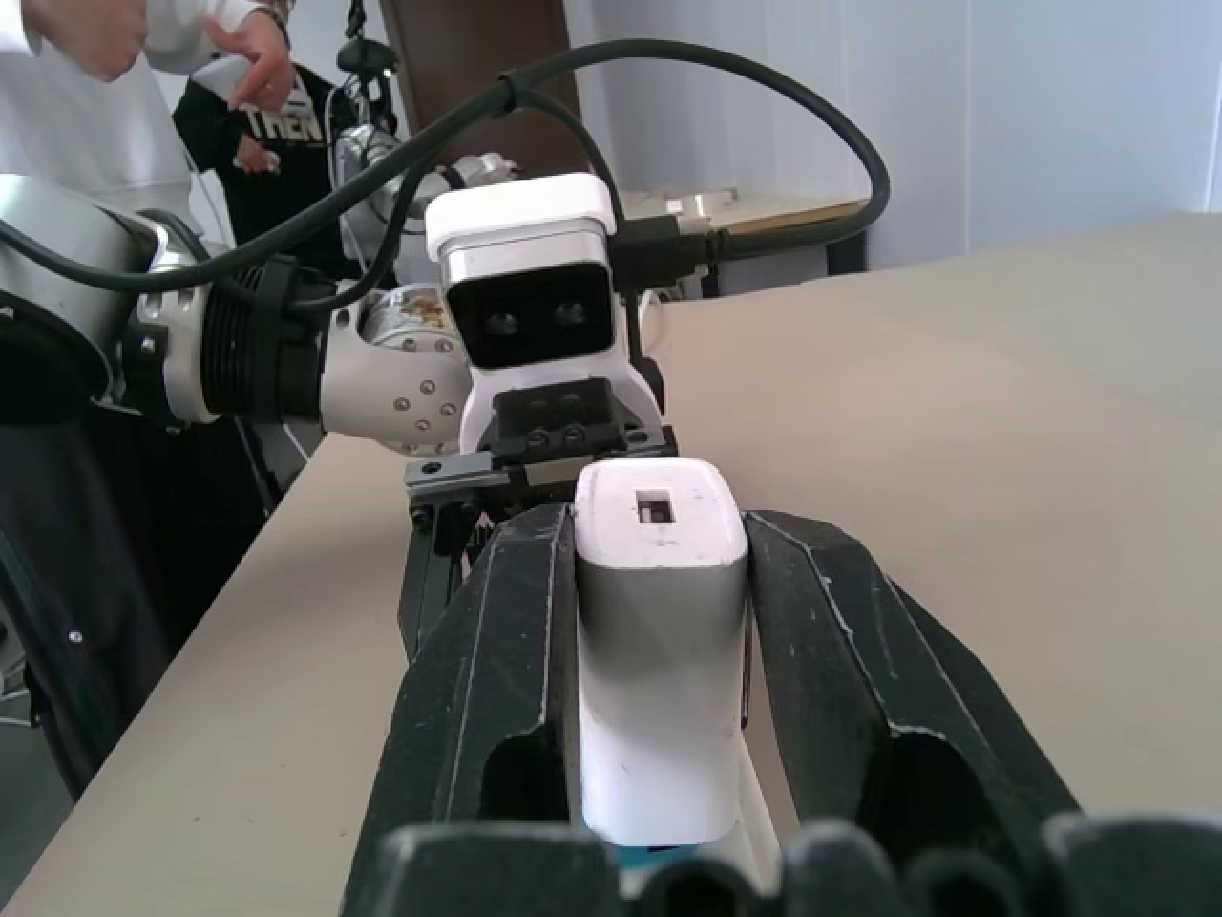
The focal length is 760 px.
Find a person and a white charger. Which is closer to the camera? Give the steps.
Person: pixel (115, 37), depth: about 72.3 cm
White charger: pixel (659, 631), depth: about 9.5 cm
Comparison: 9.5 < 72.3
Answer: white charger
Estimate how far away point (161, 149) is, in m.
0.889
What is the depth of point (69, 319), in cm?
24.3
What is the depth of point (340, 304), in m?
0.268
